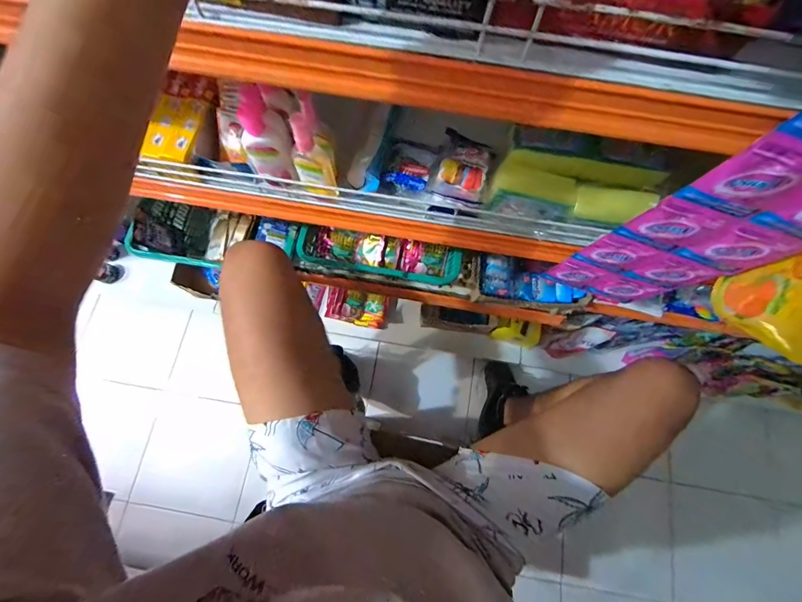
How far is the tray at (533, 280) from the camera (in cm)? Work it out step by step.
Endpoints: (475, 281), (591, 297)
True size ≈ 23.8 cm
Size in the image = √((591 − 475)² + (297 − 281)²) = 117 px
Focal length ≈ 340 px
Distance = focal length × true size ÷ size in the image = 340 × 23.8 ÷ 117 = 69.2 cm
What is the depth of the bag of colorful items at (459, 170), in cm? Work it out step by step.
Endpoints: (467, 137), (448, 198)
True size ≈ 8.7 cm
Size in the image = √((467 − 448)² + (198 − 137)²) = 64 px
Distance = focal length × true size ÷ size in the image = 340 × 8.7 ÷ 64 = 46.2 cm
